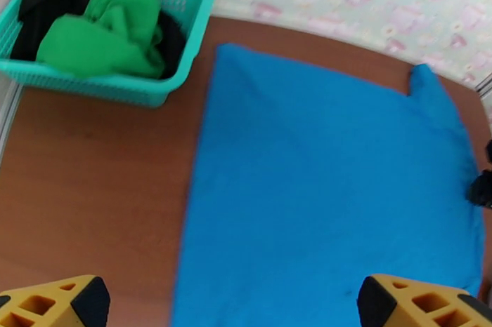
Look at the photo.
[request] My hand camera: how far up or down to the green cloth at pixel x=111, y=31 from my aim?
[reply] To line the gripper up with the green cloth at pixel x=111, y=31 in its own frame, it must move 0.064 metres up.
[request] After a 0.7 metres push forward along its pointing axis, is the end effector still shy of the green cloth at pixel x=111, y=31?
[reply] no
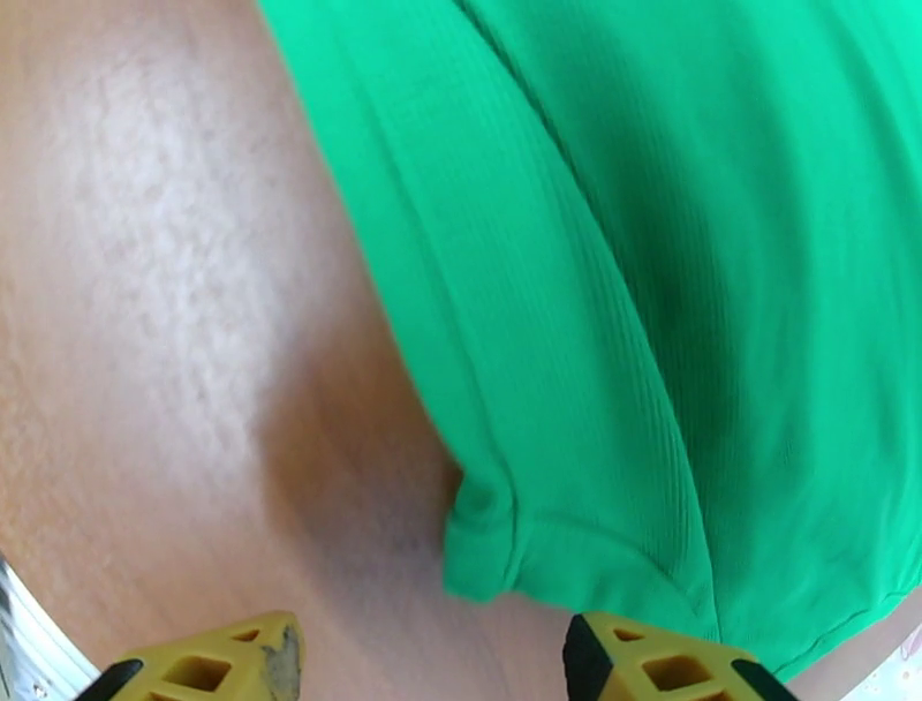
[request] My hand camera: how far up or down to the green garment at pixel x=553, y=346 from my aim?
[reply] To line the gripper up with the green garment at pixel x=553, y=346 in its own frame, it must move 0.047 metres up.
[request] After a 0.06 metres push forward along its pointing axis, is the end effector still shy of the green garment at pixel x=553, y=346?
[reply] no
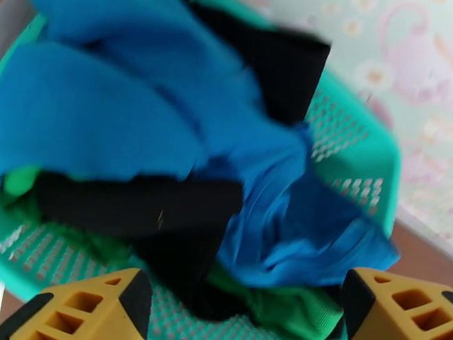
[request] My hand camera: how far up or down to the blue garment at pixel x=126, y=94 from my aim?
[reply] To line the gripper up with the blue garment at pixel x=126, y=94 in its own frame, it must move 0.042 metres up.
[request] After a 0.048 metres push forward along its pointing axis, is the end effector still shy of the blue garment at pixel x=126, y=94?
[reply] yes
